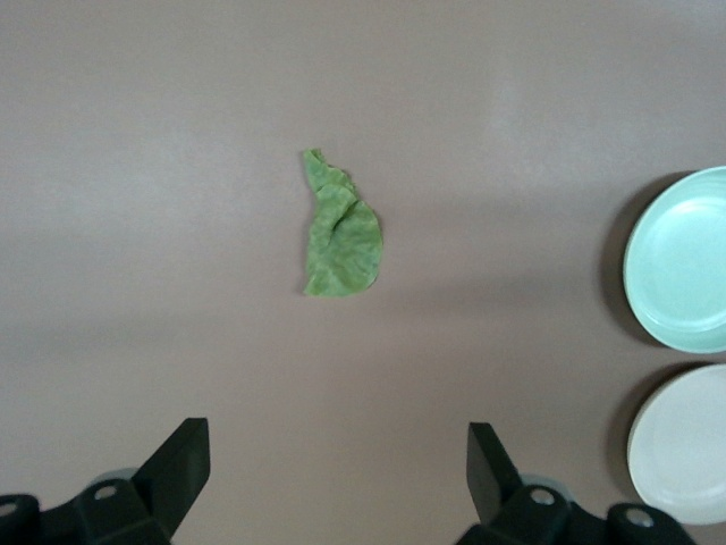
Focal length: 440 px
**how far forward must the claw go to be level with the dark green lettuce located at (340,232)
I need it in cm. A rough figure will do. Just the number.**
28

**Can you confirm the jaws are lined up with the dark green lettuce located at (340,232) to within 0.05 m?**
Nope

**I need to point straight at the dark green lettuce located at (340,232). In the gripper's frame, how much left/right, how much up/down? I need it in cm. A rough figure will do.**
left: 2 and up: 8

